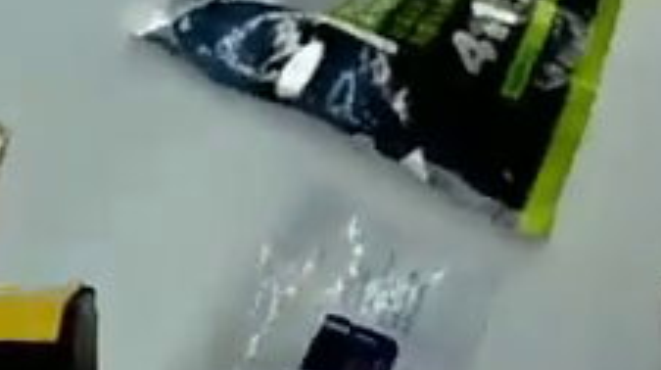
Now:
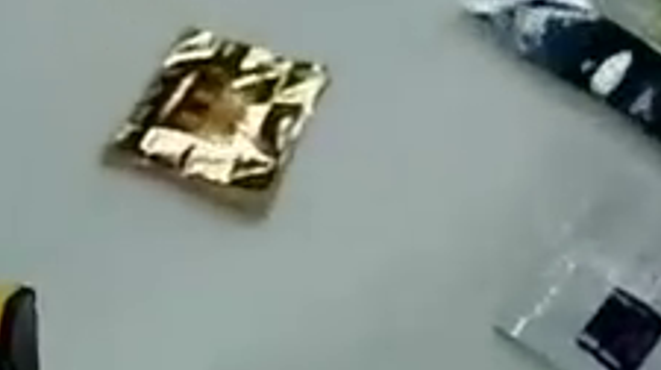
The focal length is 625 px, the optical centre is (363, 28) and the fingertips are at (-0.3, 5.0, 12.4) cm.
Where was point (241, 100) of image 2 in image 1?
out of view
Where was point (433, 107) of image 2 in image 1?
[113, 147]
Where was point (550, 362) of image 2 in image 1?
out of view
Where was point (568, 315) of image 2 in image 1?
[282, 355]
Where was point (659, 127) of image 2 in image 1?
[361, 121]
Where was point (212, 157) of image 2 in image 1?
out of view
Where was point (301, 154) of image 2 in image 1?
out of view
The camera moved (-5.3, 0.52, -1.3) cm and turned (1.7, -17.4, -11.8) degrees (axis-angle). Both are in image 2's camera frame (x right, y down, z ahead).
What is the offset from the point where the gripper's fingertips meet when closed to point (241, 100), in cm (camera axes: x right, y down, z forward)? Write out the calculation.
In image 1: out of view, so can't triangulate
Estimated depth ≈ 21.5 cm
Right of the camera = (x - centre x) × depth / focal length = (241 - 363) × 21.5 / 625 = -4.2 cm
Down from the camera = (y - centre y) × depth / focal length = (100 - 28) × 21.5 / 625 = 2.5 cm
Offset = (right, down, depth) - fingertips = (-4.2, 2.5, 21.5) - (-0.3, 5.0, 12.4) = (-3.9, -2.5, 9.1) cm
Between the fingers? no
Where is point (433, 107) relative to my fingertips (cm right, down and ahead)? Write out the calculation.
In image 1: (113, 147)
Lens distortion: too large to triangulate
Estimated depth ≈ 21.3 cm
Right of the camera = (x - centre x) × depth / focal length = (433 - 363) × 21.3 / 625 = 2.4 cm
Down from the camera = (y - centre y) × depth / focal length = (107 - 28) × 21.3 / 625 = 2.7 cm
Offset = (right, down, depth) - fingertips = (2.4, 2.7, 21.3) - (-0.3, 5.0, 12.4) = (2.7, -2.3, 8.9) cm
Between the fingers? no
